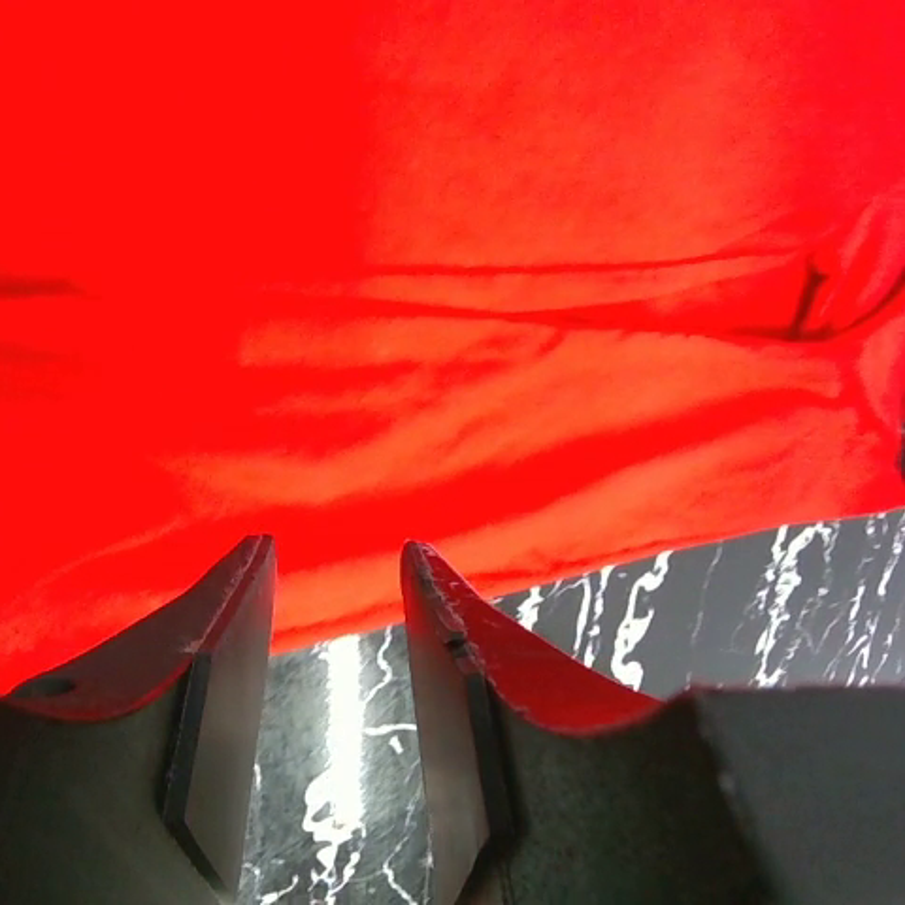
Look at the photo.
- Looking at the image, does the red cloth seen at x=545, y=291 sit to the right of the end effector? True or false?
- True.
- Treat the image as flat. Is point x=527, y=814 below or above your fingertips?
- Below.
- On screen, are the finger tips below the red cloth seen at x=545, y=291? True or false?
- True.
